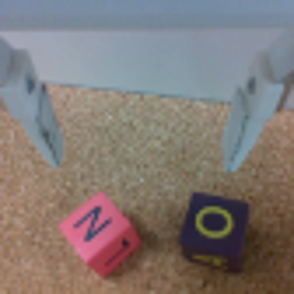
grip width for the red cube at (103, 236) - 0.033 m
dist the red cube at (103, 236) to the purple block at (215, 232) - 0.067 m
